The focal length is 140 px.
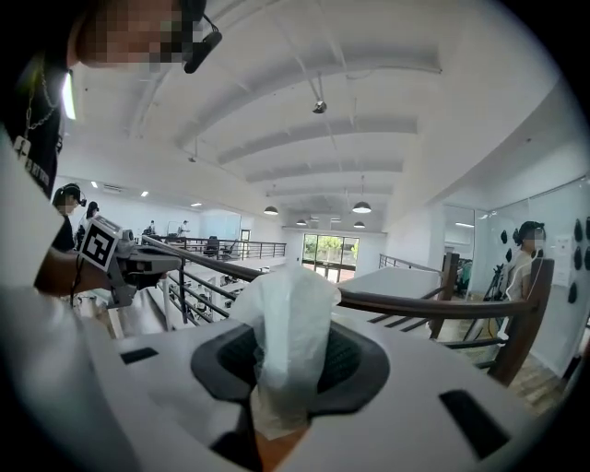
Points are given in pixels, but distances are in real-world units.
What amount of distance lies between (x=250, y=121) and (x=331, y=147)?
2071 millimetres

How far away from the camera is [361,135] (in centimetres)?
248.1

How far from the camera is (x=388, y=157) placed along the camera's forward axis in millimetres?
3023

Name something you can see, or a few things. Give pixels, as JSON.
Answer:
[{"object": "sheet", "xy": [287, 318]}]

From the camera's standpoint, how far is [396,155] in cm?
284.7

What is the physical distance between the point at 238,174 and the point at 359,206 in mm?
4424

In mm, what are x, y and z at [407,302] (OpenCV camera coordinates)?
(488, 277, 475)

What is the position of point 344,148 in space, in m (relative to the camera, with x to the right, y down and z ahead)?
(1.283, -2.327, 3.108)

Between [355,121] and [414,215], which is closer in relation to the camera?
[355,121]

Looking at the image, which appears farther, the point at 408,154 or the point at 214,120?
the point at 408,154

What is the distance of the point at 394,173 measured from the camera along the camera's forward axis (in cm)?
345.3

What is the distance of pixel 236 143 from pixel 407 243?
17.837 feet

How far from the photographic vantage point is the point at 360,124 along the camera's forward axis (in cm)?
225.1

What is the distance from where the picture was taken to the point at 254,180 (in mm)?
5070

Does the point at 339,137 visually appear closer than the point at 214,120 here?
No

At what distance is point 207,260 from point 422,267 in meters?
3.607

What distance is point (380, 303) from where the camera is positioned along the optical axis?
0.517 meters

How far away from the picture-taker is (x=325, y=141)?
294.1 cm
